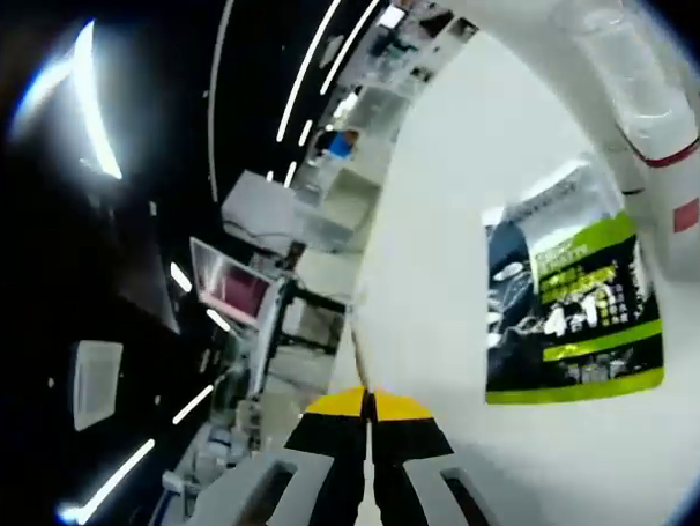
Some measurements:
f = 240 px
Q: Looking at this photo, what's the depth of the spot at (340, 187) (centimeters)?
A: 316.1 cm.
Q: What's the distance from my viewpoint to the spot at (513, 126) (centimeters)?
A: 19.5 cm.
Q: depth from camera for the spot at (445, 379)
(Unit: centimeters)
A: 16.8 cm.
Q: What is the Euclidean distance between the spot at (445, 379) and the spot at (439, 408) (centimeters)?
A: 2.4 cm.
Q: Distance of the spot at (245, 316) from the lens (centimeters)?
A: 70.1 cm.
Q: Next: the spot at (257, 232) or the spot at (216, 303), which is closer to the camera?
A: The spot at (216, 303).
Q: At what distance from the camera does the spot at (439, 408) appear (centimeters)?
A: 15.7 cm.
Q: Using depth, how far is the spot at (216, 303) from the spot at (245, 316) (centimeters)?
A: 10.6 cm.
